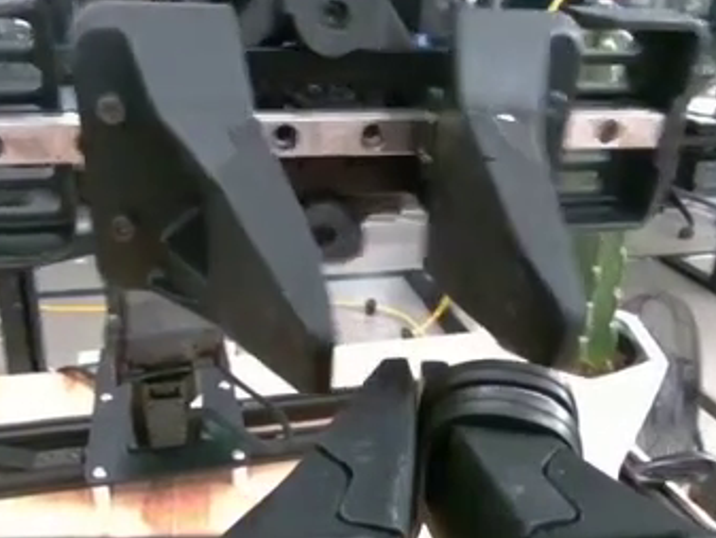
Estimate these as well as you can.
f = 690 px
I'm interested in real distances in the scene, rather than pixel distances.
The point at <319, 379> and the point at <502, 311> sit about four centimetres from each other.
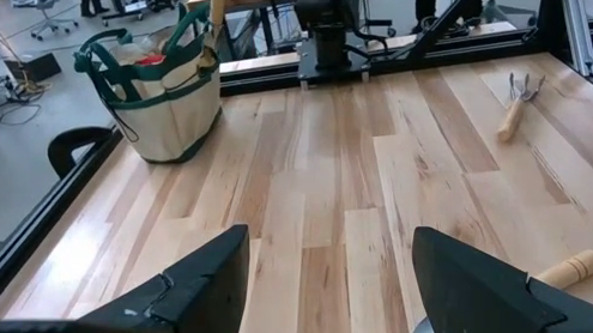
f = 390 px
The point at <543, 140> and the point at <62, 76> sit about four hundred ninety-three centimetres from each other.
